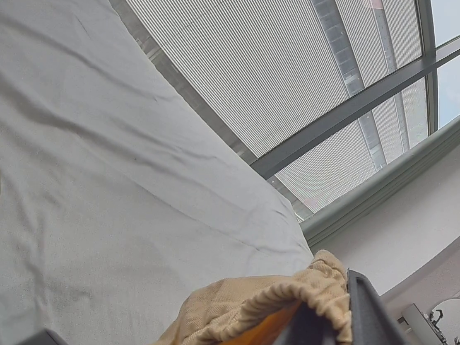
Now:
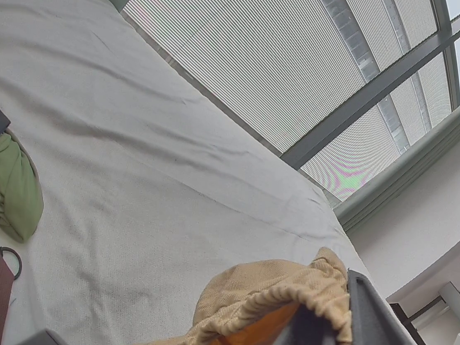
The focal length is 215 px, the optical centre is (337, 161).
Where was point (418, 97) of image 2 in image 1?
[399, 117]
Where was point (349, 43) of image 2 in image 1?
[337, 57]
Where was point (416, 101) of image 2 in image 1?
[396, 120]
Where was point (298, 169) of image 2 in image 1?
[268, 179]
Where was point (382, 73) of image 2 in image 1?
[366, 89]
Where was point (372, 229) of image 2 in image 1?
[337, 246]
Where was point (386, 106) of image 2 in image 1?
[367, 123]
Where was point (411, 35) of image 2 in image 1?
[398, 57]
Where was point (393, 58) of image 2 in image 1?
[379, 76]
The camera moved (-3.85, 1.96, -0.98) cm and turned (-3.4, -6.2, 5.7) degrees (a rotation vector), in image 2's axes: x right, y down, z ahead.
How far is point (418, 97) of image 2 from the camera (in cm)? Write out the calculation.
In image 1: (399, 117)
Lens distortion: too large to triangulate
Depth by eye ~ 175.5 cm
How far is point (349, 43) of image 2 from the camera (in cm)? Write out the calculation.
In image 1: (337, 57)
Lens distortion: too large to triangulate
Depth by eye ~ 128.8 cm
